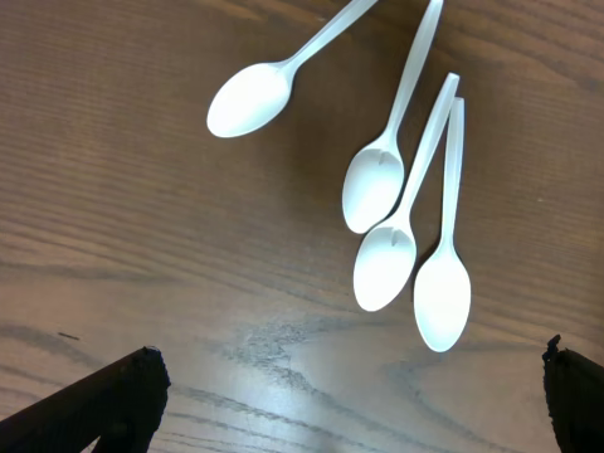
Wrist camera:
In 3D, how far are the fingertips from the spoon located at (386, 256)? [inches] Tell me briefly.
approx 7.0 inches
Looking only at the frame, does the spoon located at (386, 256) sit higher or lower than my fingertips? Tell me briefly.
In the frame, the spoon located at (386, 256) appears higher than the fingertips.
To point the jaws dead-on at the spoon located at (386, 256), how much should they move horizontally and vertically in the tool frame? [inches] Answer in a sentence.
Move the gripper 0.9 inches right and 2.5 inches down.
